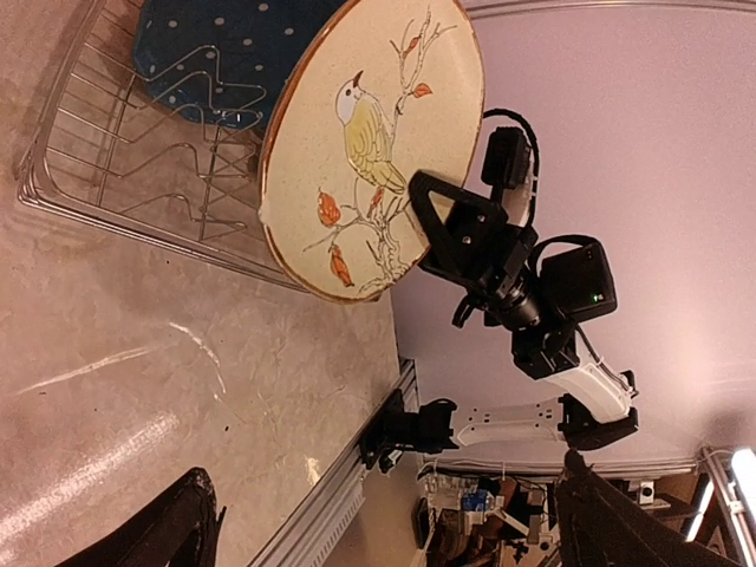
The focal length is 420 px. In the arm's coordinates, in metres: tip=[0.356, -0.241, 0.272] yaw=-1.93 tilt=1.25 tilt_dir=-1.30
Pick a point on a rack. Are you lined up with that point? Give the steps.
Rack: pixel (106, 189)
Spot straight below the gripper: (14, 390)
Offset right in the picture ≈ 0.065 m
Offset up in the picture ≈ 0.153 m
Picture right, in the arm's axes = (cos(yaw), sin(yaw)) = (cos(-1.93), sin(-1.93)) = (-0.352, -0.936)
Picture up, in the arm's axes = (-sin(yaw), cos(yaw)) = (0.936, -0.352)
Move = offset right · picture right + offset up · picture up = 0.065 · (-0.352, -0.936) + 0.153 · (0.936, -0.352) = (0.120, -0.115) m
Goal = tip + move = (0.356, -0.241) + (0.120, -0.115) = (0.476, -0.356) m
Length of the move = √(0.120² + (-0.115)²) = 0.166 m
Lined up (within 0.02 m)? 0.166 ≥ 0.02, so no
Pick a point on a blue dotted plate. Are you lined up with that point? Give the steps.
Blue dotted plate: pixel (225, 47)
Spot straight below the gripper: (14, 390)
Offset right in the picture ≈ 0.096 m
Offset up in the picture ≈ 0.268 m
Picture right, in the arm's axes = (cos(yaw), sin(yaw)) = (cos(-1.93), sin(-1.93)) = (-0.352, -0.936)
Picture up, in the arm's axes = (-sin(yaw), cos(yaw)) = (0.936, -0.352)
Move = offset right · picture right + offset up · picture up = 0.096 · (-0.352, -0.936) + 0.268 · (0.936, -0.352) = (0.217, -0.184) m
Goal = tip + move = (0.356, -0.241) + (0.217, -0.184) = (0.573, -0.425) m
Length of the move = √(0.217² + (-0.184)²) = 0.285 m
Lined up (within 0.02 m)? 0.285 ≥ 0.02, so no
